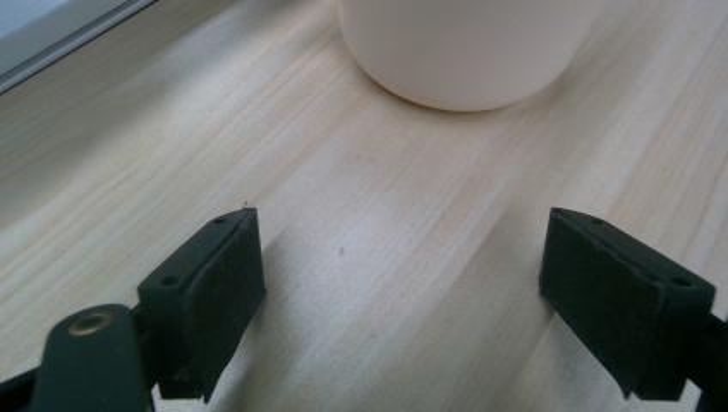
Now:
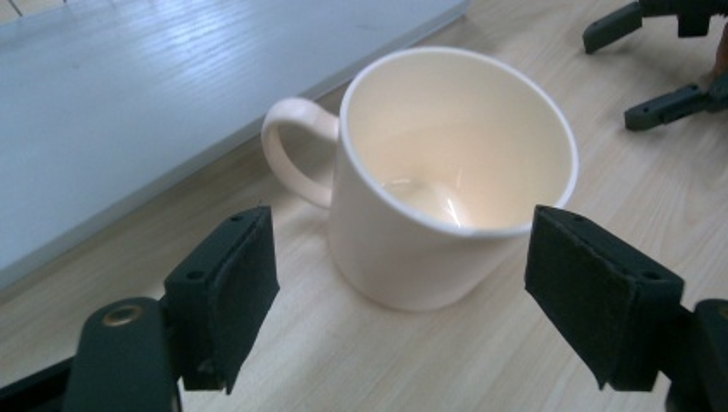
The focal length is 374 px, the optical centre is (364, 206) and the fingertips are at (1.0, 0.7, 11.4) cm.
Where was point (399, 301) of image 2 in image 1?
[460, 101]
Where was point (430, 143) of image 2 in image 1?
out of view
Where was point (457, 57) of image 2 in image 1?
out of view
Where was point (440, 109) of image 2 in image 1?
out of view
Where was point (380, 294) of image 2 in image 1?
[430, 98]
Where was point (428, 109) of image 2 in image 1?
out of view
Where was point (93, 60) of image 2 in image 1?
out of view
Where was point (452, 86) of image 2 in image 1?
out of view
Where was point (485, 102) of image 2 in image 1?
out of view
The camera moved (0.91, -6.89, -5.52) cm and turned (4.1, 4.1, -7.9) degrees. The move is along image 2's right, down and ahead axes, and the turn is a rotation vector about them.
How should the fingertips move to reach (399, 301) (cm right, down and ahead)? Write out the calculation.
Match in image 1: (460, 101)
Lens distortion: small
Corrected for the turn = (460, 101) rotated by (-4.1, -4.1, 7.9) degrees = (442, 143)
Shift in y = 143 − 301 = -158 px
Pixels from centre = 143 − 206 = -63 px
Depth = (focal length × move down − pixels from centre × move ahead) / shift = (374 × (-6.89) − (-63) × (-5.52)) / (-158) = (-2576.86 − 347.76) / (-158) = -2924.62 / (-158) = 18.5 cm
Right of the camera = (x − centre x) × depth / focal length = (399 − 364) × 18.5 / 374 = 1.7 cm
Down from the camera = (y − centre y) × depth / focal length = (301 − 206) × 18.5 / 374 = 4.7 cm
From the fingertips = (right, down, depth) − fingertips = (1.7, 4.7, 18.5) − (1.0, 0.7, 11.4) = (0.7, 4.0, 7.1) cm
Would closing now pinch that exact spot? no
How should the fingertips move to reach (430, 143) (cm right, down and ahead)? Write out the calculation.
Match in image 1: out of view, so can't triangulate
Estimated depth ≈ 19.4 cm
Right of the camera = (x − centre x) × depth / focal length = (430 − 364) × 19.4 / 374 = 3.4 cm
Down from the camera = (y − centre y) × depth / focal length = (143 − 206) × 19.4 / 374 = -3.3 cm
From the fingertips = (right, down, depth) − fingertips = (3.4, -3.3, 19.4) − (1.0, 0.7, 11.4) = (2.4, -4.0, 8.0) cm
Would closing now pinch that exact spot? no
